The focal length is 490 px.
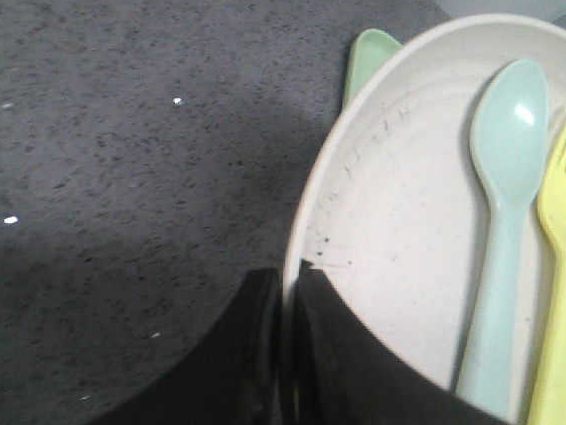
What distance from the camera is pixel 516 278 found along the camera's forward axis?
0.587 ft

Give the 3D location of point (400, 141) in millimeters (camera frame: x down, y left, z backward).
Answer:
(-24, -40, -165)

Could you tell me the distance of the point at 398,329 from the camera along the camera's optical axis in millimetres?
162

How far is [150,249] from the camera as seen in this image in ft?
0.783

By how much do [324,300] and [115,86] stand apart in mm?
191

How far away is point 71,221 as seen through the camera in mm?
220

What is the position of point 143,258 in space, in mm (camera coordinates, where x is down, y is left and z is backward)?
(22, 67, -235)

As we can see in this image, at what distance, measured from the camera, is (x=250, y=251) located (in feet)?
0.900

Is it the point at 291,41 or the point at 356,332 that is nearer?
the point at 356,332

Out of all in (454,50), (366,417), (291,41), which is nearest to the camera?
(366,417)

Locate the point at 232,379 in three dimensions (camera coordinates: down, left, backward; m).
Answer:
(0.024, 0.007, -0.071)

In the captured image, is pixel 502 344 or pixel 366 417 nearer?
pixel 366 417

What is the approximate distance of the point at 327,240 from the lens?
0.148 m

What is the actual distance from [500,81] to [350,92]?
0.603 feet

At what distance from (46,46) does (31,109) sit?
0.114 feet

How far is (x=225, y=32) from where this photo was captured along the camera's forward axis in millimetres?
306

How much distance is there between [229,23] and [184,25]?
0.035 meters

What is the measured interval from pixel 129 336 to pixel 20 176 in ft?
0.275

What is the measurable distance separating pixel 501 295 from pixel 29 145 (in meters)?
0.202

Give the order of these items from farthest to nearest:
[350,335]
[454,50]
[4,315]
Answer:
[4,315] > [454,50] > [350,335]

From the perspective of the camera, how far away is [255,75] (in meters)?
0.313

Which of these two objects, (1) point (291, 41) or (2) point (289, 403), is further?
(1) point (291, 41)

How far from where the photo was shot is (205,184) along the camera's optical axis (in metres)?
0.267
